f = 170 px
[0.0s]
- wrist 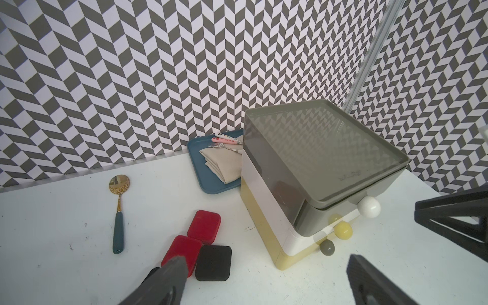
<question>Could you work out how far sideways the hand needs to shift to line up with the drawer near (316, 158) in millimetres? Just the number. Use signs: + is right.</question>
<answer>88</answer>
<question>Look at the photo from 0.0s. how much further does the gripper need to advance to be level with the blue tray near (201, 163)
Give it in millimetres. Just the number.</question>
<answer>371</answer>
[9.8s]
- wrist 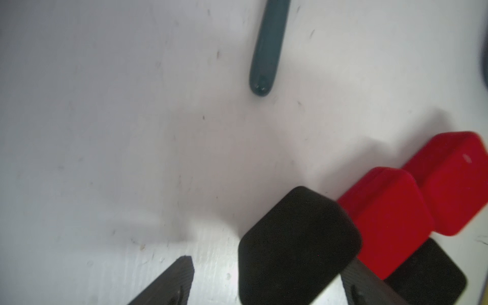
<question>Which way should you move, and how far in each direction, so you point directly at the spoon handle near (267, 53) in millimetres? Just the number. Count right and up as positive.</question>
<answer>[7, 97]</answer>
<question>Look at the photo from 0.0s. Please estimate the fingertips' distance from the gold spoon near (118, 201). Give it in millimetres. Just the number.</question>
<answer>432</answer>
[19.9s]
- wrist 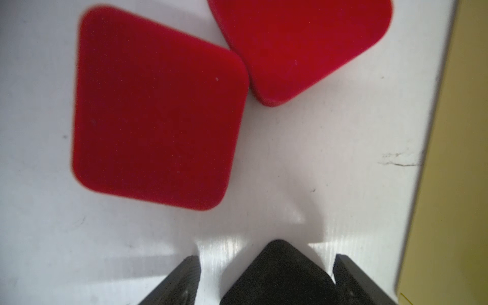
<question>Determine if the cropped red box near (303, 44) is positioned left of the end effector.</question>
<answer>no</answer>
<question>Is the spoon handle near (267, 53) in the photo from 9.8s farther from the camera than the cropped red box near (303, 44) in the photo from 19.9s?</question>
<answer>yes</answer>
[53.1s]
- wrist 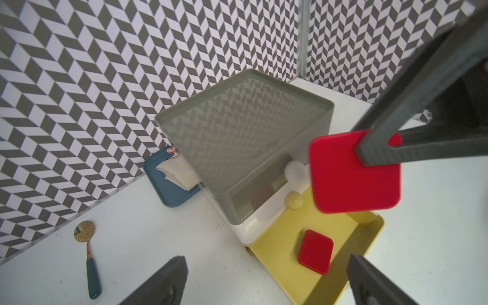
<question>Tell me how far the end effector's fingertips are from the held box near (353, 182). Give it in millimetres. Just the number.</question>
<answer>76</answer>
